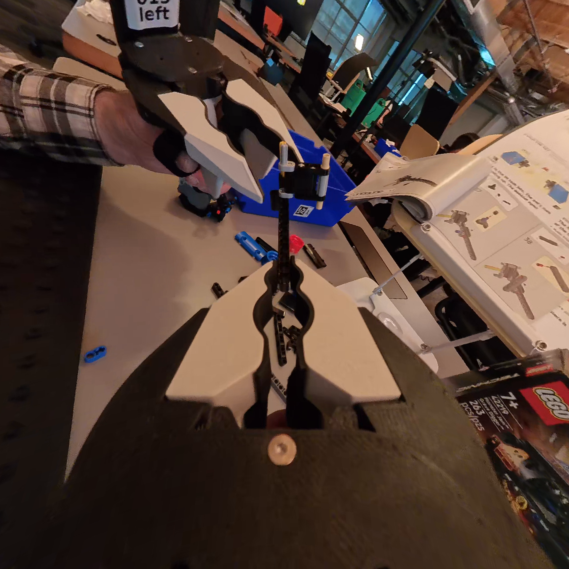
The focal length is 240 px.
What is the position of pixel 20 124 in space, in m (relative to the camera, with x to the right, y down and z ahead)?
(-0.241, -0.147, 0.218)

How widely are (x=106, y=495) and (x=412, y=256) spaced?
242.8 centimetres

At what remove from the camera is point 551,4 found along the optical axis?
3920mm

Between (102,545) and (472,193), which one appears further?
(472,193)

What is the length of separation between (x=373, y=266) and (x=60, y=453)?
0.59 metres

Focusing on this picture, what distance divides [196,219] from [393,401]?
0.37 metres

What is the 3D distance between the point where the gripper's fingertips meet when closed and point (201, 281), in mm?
188

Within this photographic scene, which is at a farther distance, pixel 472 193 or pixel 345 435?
pixel 472 193

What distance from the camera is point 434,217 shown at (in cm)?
34.3

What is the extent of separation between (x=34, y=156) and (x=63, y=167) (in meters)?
0.02

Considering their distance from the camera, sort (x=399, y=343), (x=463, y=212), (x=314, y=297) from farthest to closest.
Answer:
(x=463, y=212) → (x=314, y=297) → (x=399, y=343)

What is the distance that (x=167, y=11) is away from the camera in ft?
0.58

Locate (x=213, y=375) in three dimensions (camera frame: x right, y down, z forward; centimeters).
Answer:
(-2.0, 2.6, 6.8)

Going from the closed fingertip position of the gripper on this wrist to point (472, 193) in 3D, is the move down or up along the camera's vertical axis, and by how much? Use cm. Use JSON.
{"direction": "up", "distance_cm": 11.7}

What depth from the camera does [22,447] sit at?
144 mm

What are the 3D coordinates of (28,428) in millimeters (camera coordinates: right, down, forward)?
(-161, 91, 150)

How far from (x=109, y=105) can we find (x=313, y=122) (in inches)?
108.00

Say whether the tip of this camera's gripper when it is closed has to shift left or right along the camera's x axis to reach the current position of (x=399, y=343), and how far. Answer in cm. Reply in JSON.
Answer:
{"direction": "right", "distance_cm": 3.8}

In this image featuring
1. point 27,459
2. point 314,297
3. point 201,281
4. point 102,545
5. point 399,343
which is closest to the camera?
point 102,545

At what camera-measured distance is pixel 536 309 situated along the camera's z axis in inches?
11.76

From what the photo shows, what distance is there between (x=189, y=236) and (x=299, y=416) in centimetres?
27.2

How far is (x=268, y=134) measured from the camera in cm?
18.1

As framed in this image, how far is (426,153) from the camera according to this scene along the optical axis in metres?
1.81

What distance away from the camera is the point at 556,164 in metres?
0.35

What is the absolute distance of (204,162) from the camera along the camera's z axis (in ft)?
0.54

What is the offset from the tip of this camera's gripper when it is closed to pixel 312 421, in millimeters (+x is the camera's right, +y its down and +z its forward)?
(29, 156, 93)

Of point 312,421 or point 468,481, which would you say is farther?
point 312,421
